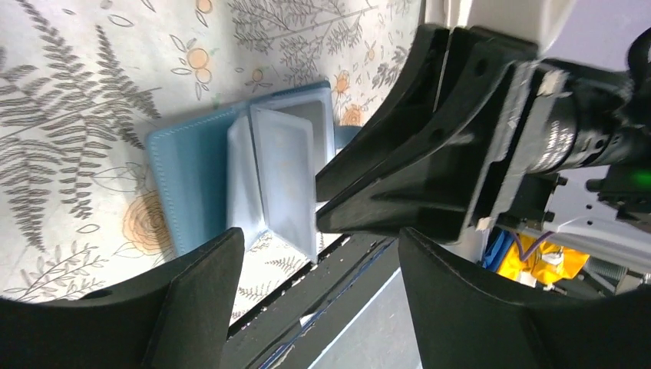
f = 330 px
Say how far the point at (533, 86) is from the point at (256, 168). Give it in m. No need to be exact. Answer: 0.16 m
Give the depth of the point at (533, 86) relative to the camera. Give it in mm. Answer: 137 mm
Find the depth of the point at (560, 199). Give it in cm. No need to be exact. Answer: 41 cm
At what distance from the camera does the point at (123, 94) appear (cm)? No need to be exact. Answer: 17 cm
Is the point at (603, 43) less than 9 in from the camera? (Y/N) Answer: N
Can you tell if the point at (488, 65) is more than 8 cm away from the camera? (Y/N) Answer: Y
